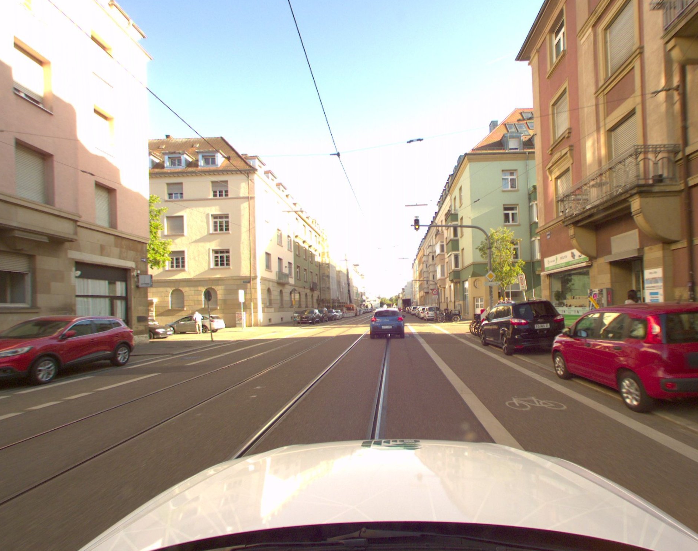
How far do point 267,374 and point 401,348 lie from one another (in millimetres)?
5641

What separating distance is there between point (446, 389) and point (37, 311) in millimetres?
14668

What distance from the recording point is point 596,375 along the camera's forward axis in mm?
5659

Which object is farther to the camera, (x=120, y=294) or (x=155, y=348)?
(x=120, y=294)

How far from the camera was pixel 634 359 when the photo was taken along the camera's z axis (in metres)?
4.66

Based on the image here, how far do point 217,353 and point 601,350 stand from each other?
42.4 feet

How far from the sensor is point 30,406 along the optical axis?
6.93 metres

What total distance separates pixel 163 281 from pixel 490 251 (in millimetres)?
29587

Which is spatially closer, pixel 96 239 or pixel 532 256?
pixel 96 239

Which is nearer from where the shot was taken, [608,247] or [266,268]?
[608,247]

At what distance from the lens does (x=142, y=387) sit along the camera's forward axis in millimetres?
8053

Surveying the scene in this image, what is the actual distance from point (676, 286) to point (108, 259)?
21.0 meters

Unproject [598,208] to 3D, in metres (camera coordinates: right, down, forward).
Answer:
(7.58, -1.99, 10.25)

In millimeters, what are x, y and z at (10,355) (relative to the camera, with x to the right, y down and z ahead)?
(-7625, 1851, 8914)

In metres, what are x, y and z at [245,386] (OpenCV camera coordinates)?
(-2.08, 2.26, 7.40)

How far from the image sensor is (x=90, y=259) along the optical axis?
16266 millimetres

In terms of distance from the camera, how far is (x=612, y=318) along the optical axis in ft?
17.5

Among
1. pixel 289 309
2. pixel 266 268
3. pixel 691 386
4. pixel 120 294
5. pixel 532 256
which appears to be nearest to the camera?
pixel 691 386

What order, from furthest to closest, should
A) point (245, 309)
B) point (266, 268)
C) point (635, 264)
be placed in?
1. point (266, 268)
2. point (245, 309)
3. point (635, 264)

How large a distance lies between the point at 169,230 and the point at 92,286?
68.6 ft

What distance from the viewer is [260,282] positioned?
35.2m

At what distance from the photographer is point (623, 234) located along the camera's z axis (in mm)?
10396

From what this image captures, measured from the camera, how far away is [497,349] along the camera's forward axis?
470 inches
